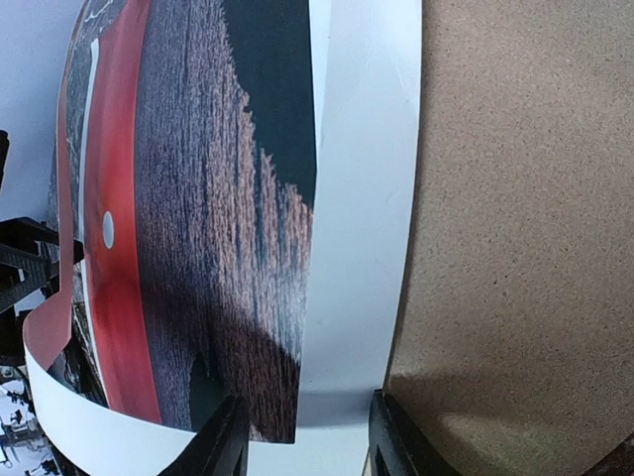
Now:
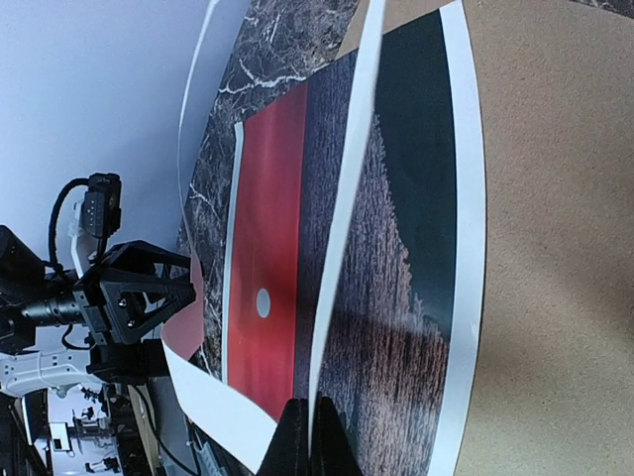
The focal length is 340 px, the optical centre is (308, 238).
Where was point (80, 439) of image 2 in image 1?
[13, 446]
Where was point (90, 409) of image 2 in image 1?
[18, 412]
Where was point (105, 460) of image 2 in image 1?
[43, 464]
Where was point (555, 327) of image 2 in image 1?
[491, 142]
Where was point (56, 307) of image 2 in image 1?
out of view
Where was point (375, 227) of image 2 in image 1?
[211, 83]
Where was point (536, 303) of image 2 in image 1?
[449, 110]
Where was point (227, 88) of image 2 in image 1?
[91, 15]
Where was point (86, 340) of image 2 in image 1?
out of view
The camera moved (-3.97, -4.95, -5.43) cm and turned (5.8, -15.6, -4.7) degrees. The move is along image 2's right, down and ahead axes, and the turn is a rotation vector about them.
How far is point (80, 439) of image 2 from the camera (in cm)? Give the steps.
Match in image 1: (13, 446)
Lens distortion: too large to triangulate
Depth by eye: about 239.7 cm
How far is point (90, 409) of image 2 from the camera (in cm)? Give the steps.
Match in image 1: (18, 412)
Lens distortion: too large to triangulate
Depth by eye: about 263.1 cm
